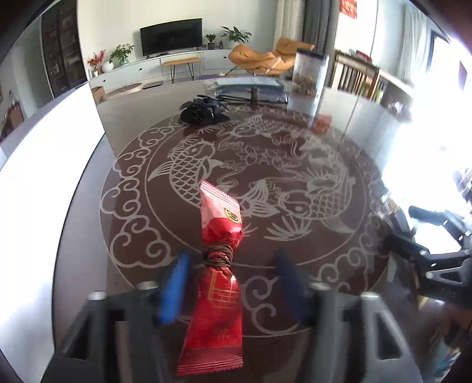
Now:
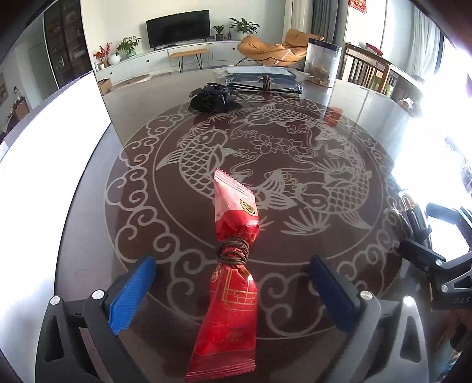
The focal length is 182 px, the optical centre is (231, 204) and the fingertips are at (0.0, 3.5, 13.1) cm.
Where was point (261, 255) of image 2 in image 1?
[245, 259]
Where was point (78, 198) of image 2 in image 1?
[75, 207]
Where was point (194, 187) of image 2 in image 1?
[183, 197]
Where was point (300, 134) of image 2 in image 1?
[285, 145]
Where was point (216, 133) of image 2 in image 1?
[204, 146]
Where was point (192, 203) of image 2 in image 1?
[182, 212]
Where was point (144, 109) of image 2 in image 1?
[136, 120]
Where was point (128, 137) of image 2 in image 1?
[121, 148]
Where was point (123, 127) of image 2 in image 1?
[116, 138]
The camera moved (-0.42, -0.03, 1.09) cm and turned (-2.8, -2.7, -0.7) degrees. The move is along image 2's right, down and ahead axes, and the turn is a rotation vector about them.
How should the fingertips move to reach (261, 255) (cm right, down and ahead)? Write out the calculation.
In image 1: (245, 259)
Lens distortion: small
Without the rotation = (245, 259) rotated by (2.8, 2.7, 0.7) degrees = (253, 250)
Parallax in x = 253 - 261 = -8 px, too small to triangulate
Estimated depth ≈ 11.7 cm
Right of the camera = (x - centre x) · depth / focal length = (261 - 231) · 11.7 / 182 = 1.9 cm
Down from the camera = (y - centre y) · depth / focal length = (255 - 204) · 11.7 / 182 = 3.3 cm
From the fingertips = (right, down, depth) - fingertips = (1.9, 3.3, 11.7) - (0.0, 3.5, 13.1) = (1.9, -0.2, -1.4) cm
Is that point where the fingertips would close? yes
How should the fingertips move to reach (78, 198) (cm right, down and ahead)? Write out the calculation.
In image 1: (75, 207)
Lens distortion: too large to triangulate
Estimated depth ≈ 14.5 cm
Right of the camera ≈ -16.5 cm
Down from the camera ≈ -0.7 cm
From the fingertips = (right, down, depth) - fingertips = (-16.5, -0.7, 14.5) - (0.0, 3.5, 13.1) = (-16.5, -4.2, 1.4) cm
Is that point where the fingertips would close? no
